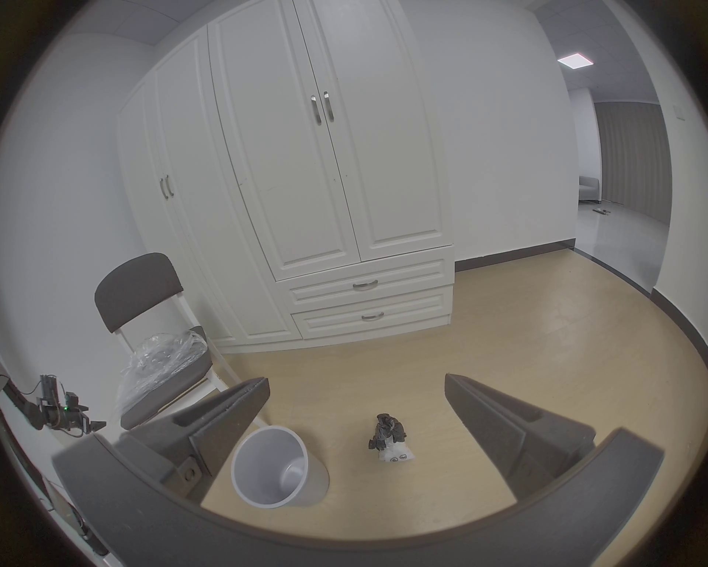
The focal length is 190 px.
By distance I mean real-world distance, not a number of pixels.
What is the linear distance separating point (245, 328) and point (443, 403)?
1.05 metres

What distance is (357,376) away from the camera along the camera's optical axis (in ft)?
2.69

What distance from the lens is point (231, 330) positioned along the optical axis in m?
1.00

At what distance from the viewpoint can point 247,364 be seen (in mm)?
1010

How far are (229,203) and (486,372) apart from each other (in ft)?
4.16

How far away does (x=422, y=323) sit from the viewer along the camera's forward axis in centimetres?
94.6

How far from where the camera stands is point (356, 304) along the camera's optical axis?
2.911 feet

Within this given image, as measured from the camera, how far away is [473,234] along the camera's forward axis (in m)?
1.25

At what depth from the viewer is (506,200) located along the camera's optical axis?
1105 millimetres

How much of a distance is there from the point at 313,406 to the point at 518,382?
0.85 meters

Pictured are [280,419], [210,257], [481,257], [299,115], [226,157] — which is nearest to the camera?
[299,115]

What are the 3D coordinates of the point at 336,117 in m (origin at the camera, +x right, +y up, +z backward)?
(-0.063, 0.573, -0.530)

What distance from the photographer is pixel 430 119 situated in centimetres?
51.8

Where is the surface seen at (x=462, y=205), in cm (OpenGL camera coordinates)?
(74.6, 54.0, -116.4)

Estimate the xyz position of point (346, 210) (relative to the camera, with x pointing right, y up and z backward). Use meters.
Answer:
(-0.031, 0.276, -0.692)

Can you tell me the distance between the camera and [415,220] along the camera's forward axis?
2.306 feet

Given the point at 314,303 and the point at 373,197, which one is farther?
the point at 314,303

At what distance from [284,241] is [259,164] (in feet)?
1.06

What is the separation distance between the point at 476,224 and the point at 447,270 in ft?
2.44

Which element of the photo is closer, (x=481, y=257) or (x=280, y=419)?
(x=280, y=419)

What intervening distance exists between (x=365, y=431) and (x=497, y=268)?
4.780 ft

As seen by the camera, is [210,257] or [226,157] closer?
[226,157]

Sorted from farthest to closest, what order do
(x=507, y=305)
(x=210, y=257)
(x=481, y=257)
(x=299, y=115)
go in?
(x=481, y=257)
(x=507, y=305)
(x=210, y=257)
(x=299, y=115)
